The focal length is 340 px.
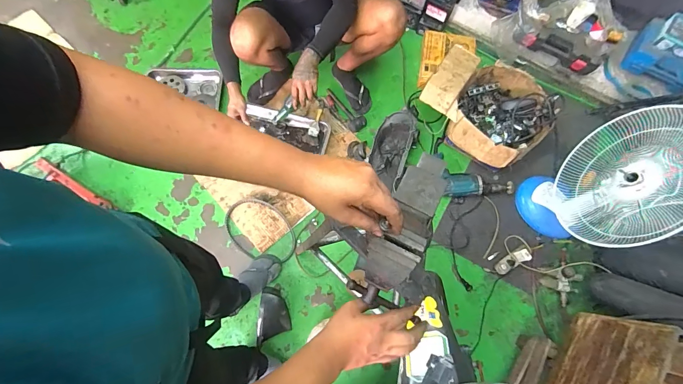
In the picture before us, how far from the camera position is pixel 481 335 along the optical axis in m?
1.25

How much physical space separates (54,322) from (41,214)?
7.8cm

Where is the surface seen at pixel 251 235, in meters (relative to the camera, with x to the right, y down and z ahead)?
(-0.359, 0.174, 1.341)

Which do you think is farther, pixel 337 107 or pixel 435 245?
pixel 337 107

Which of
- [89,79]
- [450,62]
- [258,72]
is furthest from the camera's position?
[258,72]

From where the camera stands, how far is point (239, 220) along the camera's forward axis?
1356mm

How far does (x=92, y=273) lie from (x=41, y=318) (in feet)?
0.18

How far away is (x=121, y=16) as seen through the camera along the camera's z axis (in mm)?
1746

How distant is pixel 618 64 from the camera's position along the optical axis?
1383 millimetres

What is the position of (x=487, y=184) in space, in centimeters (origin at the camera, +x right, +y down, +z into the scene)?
(59.8, -3.0, 138.0)

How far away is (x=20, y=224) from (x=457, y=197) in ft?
4.43

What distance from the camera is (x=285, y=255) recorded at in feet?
4.30

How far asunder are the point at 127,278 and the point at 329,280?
103.1 centimetres

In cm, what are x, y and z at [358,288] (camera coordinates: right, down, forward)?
(2.6, 14.8, 51.5)

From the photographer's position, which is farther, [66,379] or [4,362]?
[66,379]

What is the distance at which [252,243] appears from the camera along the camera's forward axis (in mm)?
1339

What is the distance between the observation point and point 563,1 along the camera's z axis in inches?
55.18

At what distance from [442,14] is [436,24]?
5.0 cm

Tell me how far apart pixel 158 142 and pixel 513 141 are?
4.420 feet

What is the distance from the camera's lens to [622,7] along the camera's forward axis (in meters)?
1.37

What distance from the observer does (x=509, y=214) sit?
4.366 ft

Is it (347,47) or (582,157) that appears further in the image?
(347,47)

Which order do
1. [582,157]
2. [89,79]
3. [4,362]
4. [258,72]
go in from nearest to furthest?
1. [4,362]
2. [89,79]
3. [582,157]
4. [258,72]
